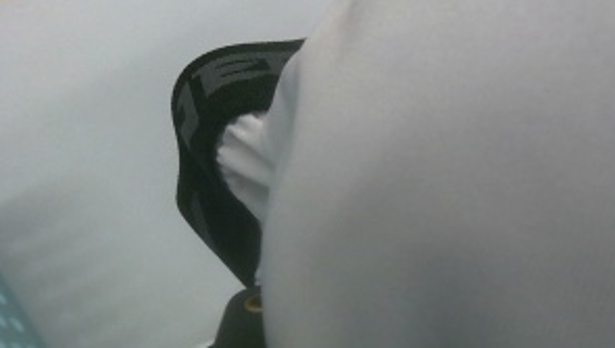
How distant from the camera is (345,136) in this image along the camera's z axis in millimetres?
71

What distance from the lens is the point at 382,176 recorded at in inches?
2.61

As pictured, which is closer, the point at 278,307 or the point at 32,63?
the point at 278,307

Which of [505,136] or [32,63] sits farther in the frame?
[32,63]

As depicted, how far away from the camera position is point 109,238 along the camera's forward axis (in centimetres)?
24.7

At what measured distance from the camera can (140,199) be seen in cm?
25.8

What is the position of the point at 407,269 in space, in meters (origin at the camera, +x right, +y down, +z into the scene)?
(0.014, 0.014, 0.062)

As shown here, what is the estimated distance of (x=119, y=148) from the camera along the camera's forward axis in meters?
0.268

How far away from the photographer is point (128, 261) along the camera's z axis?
24.3 centimetres

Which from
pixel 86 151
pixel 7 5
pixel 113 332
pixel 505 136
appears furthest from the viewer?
pixel 7 5

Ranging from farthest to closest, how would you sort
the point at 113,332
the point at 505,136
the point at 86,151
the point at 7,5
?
the point at 7,5
the point at 86,151
the point at 113,332
the point at 505,136

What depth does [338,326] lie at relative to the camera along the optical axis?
6.7 cm

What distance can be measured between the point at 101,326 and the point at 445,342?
21.4cm

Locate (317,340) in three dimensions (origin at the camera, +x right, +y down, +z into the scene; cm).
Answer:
(0.2, 2.6, 6.8)

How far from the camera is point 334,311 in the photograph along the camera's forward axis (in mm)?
68

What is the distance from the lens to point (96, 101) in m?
0.278

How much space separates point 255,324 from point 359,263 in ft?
0.080

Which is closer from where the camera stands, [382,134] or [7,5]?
[382,134]

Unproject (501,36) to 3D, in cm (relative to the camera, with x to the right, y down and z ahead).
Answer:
(2.7, -1.9, 6.2)

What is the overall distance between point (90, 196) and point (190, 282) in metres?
0.071

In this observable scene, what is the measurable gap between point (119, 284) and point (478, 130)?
223 millimetres
